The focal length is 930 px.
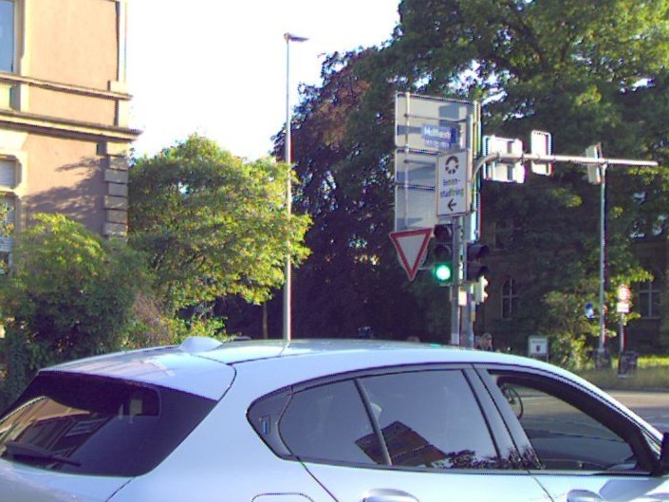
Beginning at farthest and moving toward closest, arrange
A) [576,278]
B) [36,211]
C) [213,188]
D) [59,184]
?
[576,278], [213,188], [59,184], [36,211]

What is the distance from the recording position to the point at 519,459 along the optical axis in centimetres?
429

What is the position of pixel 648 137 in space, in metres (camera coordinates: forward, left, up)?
(51.38, -15.46, 5.40)

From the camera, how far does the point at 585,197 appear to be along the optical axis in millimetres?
52526

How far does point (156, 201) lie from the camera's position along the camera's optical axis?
2061 centimetres

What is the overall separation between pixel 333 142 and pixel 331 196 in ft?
12.3

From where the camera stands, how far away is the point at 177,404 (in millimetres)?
2770

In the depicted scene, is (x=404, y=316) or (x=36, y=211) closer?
(x=36, y=211)

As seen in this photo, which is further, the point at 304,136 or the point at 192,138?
the point at 304,136

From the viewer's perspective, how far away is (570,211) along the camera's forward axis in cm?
5079

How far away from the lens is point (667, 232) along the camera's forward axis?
193 ft

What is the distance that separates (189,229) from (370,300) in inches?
1767

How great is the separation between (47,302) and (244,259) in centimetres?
1073

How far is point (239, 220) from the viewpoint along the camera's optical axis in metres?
22.7

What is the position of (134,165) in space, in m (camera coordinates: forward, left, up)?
(21.10, 4.59, 1.89)

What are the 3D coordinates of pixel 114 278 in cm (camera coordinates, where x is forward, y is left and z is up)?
(1401, 338, -39)

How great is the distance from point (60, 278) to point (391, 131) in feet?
29.4

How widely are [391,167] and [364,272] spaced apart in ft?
144

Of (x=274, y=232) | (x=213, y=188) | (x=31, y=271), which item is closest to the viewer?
(x=31, y=271)

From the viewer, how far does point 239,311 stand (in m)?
78.1

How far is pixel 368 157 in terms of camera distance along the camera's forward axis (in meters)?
56.7

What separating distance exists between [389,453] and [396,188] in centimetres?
1680

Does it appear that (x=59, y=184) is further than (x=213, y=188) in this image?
No
